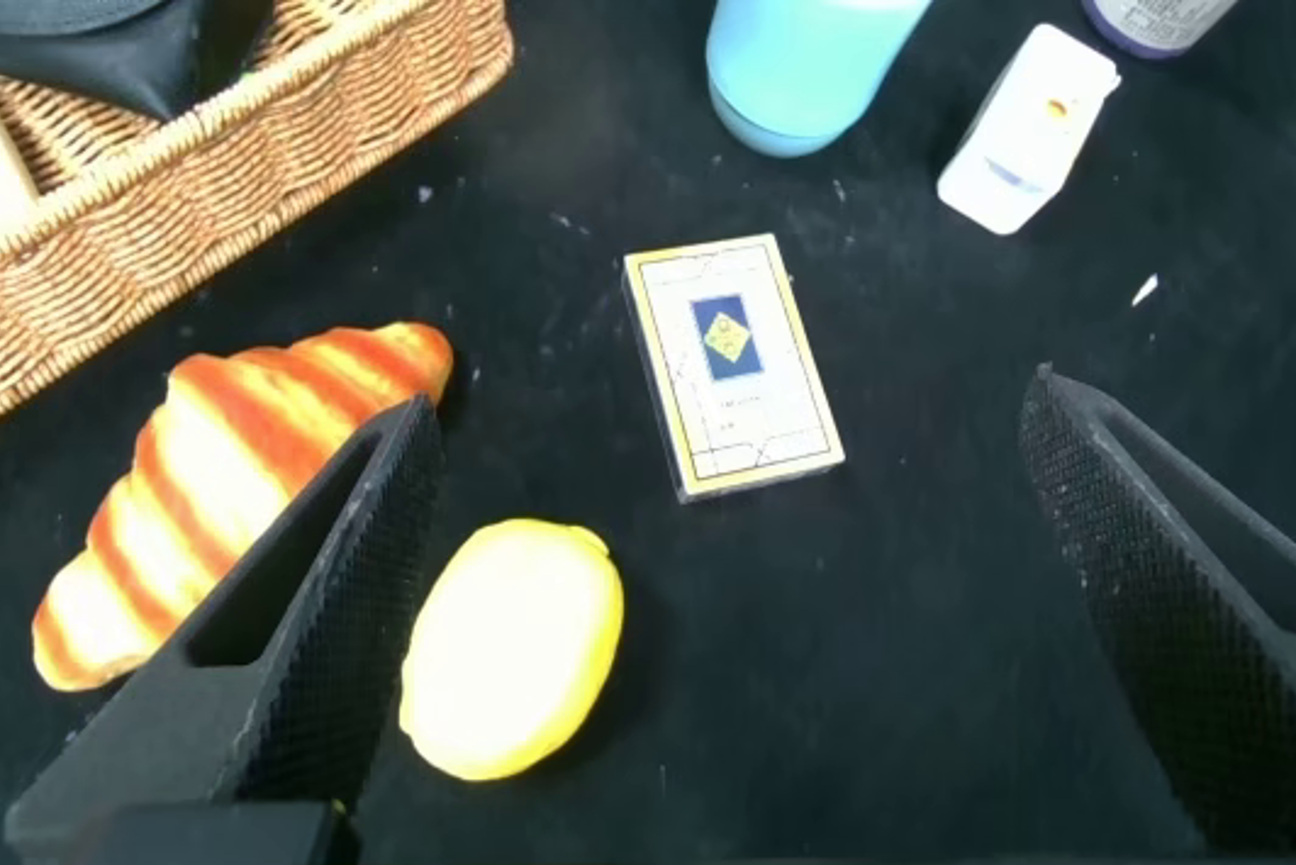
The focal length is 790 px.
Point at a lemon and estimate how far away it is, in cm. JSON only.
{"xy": [505, 668], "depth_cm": 21.8}
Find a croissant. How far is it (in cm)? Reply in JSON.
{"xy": [261, 410], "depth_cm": 23.5}
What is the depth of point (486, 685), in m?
0.22
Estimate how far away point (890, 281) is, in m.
0.34
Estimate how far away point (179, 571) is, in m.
0.23
